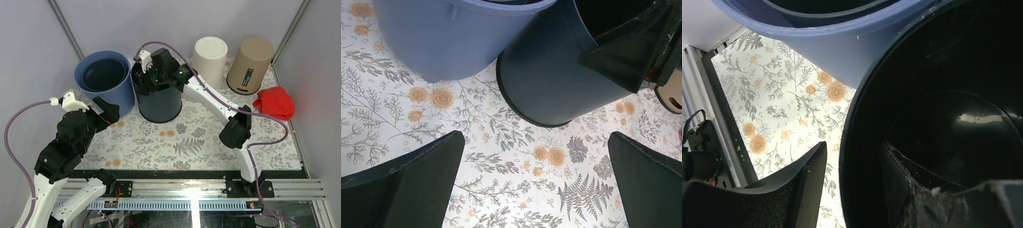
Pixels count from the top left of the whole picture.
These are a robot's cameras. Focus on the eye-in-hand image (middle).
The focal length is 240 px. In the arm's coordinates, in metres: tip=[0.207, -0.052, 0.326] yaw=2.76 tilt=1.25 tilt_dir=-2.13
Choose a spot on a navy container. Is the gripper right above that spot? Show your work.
Navy container: pixel (546, 77)
Spot straight below the gripper: (450, 169)
Offset right in the picture ≈ 0.107 m
Offset up in the picture ≈ 0.134 m
Picture right, in the arm's axes = (cos(yaw), sin(yaw)) = (cos(2.76), sin(2.76)) = (-0.928, 0.372)
Picture up, in the arm's axes = (-sin(yaw), cos(yaw)) = (-0.372, -0.928)
Move = offset right × picture right + offset up × picture up = 0.107 × (-0.928, 0.372) + 0.134 × (-0.372, -0.928) = (-0.149, -0.085) m
New position = tip + move = (0.207, -0.052) + (-0.149, -0.085) = (0.058, -0.137) m
Distance to move = √((-0.149)² + (-0.085)²) = 0.172 m
Lined up (within 0.02 m)? 0.172 ≥ 0.02, so no
